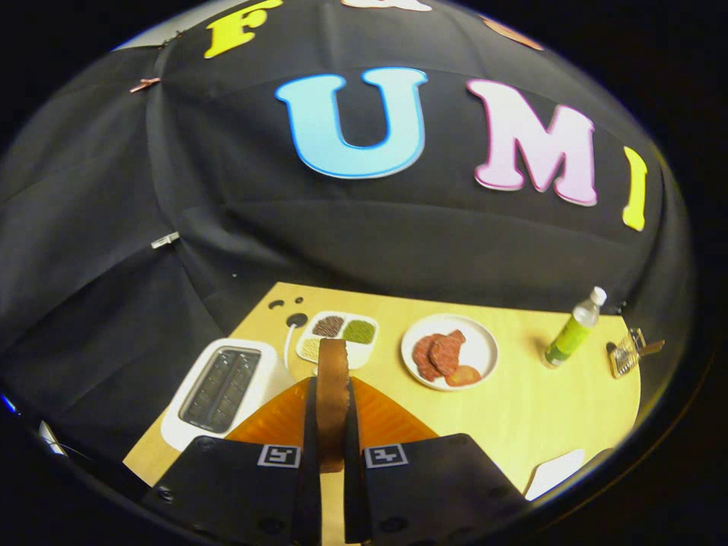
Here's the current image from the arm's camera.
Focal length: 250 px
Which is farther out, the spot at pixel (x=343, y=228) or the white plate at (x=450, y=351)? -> spot at pixel (x=343, y=228)
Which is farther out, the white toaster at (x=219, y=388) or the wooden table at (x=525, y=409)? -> wooden table
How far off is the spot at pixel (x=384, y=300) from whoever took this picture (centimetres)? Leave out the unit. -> 62.9
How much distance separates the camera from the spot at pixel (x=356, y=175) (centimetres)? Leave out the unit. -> 50.8
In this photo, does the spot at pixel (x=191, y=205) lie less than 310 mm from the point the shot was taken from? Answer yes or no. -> No
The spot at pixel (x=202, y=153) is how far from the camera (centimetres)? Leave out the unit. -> 52.5
